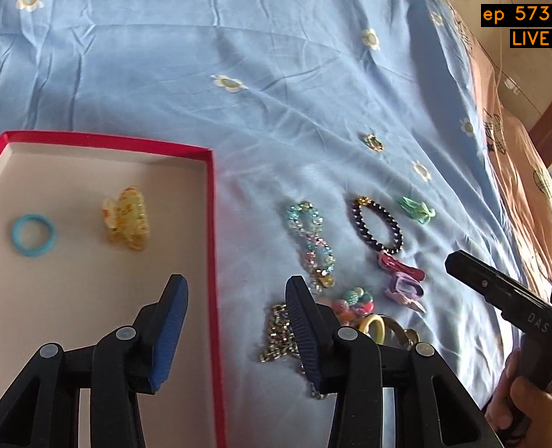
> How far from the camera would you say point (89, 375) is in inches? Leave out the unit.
2.3
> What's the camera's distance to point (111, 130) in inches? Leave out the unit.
8.5
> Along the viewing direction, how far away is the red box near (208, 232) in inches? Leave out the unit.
7.7
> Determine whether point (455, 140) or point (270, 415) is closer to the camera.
point (270, 415)
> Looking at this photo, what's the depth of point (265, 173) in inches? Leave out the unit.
10.3
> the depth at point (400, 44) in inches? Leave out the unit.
18.9
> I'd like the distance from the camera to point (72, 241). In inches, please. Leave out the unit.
6.3
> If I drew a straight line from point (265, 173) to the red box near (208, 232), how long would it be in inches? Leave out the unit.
3.7
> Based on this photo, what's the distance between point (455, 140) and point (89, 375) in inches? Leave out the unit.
28.1
